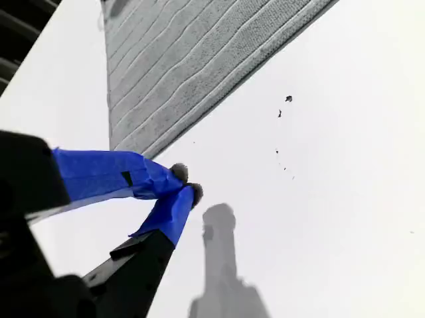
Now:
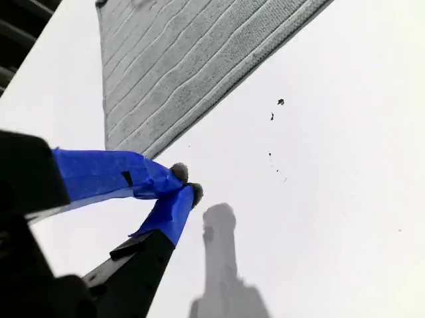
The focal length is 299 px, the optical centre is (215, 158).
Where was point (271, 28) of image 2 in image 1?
[280, 22]
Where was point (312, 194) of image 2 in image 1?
[320, 193]
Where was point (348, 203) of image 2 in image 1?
[357, 203]
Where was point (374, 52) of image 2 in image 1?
[386, 48]
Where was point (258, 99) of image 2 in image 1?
[265, 95]
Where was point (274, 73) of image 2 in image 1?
[282, 69]
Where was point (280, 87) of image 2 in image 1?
[288, 82]
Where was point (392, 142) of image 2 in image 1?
[404, 142]
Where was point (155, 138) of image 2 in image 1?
[160, 133]
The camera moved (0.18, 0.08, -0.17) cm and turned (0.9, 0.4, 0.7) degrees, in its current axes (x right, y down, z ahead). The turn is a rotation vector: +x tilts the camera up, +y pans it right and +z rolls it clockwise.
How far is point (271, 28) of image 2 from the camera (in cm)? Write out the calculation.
Match in image 1: (280, 22)
Lens distortion: small
Without the rotation = (280, 22) rotated by (-0.9, -0.4, -0.7) degrees = (276, 27)
Parallax in x = 276 − 271 = 5 px, too small to triangulate
Depth by eye ≈ 16.2 cm
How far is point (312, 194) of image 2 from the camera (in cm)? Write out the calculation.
Match in image 1: (320, 193)
Lens distortion: small
Without the rotation = (320, 193) rotated by (-0.9, -0.4, -0.7) degrees = (318, 196)
Parallax in x = 318 − 312 = 6 px, too small to triangulate
Depth by eye ≈ 12.1 cm
